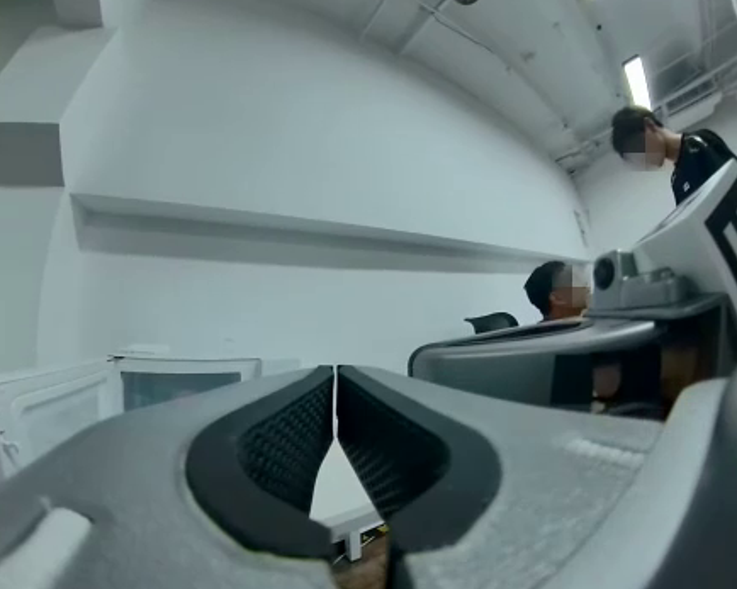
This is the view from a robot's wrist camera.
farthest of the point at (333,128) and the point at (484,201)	the point at (484,201)
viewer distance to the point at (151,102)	0.595 metres
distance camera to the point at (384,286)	1.284 metres
